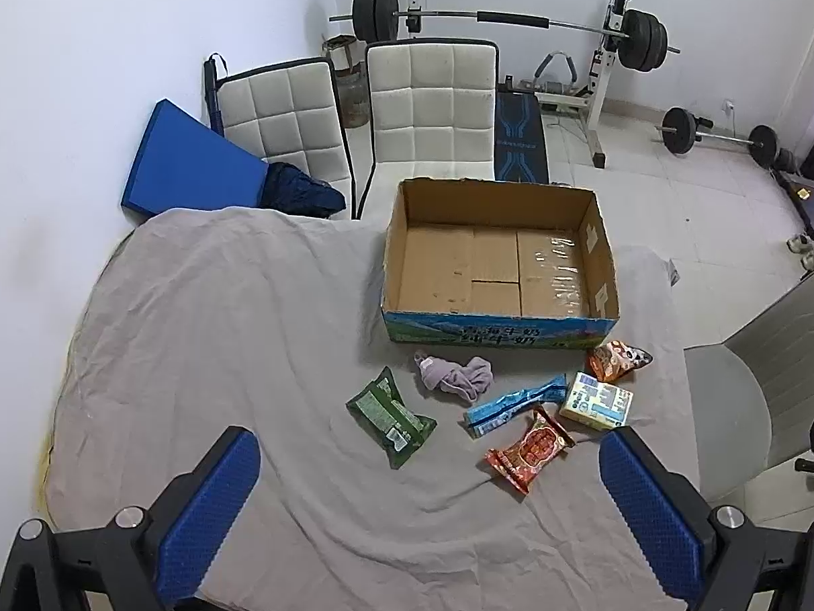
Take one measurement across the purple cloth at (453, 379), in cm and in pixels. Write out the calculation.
Actual size ≈ 9.2 cm
Edge pixels: (419, 379), (492, 381)
Size in pixels = √((492 - 419)² + (381 - 379)²) = 73 px
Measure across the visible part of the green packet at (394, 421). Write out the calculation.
Actual size ≈ 10.2 cm
Edge pixels: (364, 388), (418, 449)
Size in pixels = √((418 - 364)² + (449 - 388)²) = 81 px
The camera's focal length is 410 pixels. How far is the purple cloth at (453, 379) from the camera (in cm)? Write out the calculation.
Distance = focal length · actual size / size in pixels = 410 · 9.2 / 73 = 51.7 cm
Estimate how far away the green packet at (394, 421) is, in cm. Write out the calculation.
Distance = focal length · actual size / size in pixels = 410 · 10.2 / 81 = 51.6 cm
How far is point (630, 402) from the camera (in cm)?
50.0
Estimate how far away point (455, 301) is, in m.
0.58
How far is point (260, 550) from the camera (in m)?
0.40
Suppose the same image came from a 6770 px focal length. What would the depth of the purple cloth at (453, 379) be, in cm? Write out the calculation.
Distance = focal length · actual size / size in pixels = 6770 · 9.2 / 73 = 853.2 cm
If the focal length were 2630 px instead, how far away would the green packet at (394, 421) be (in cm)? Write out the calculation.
Distance = focal length · actual size / size in pixels = 2630 · 10.2 / 81 = 331.2 cm
